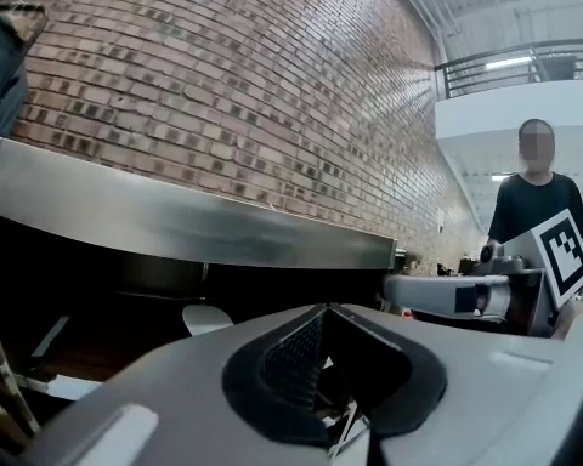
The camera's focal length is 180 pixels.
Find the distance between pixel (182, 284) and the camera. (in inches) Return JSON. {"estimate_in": 22.7}
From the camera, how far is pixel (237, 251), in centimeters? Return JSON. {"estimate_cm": 23.2}
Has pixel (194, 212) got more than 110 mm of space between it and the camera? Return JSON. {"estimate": true}
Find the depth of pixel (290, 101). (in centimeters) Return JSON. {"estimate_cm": 75.9}
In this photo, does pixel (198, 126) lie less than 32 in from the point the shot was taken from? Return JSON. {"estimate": true}
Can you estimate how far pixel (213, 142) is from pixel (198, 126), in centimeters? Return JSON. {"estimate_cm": 8.2}
